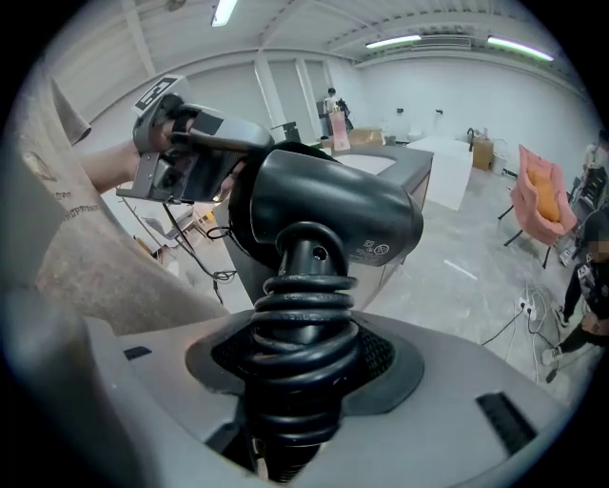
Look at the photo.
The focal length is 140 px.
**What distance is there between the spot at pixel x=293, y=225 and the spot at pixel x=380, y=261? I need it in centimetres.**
7.9 cm

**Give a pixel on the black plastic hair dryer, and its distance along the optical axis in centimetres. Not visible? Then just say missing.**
x=327, y=206, 9.9 cm

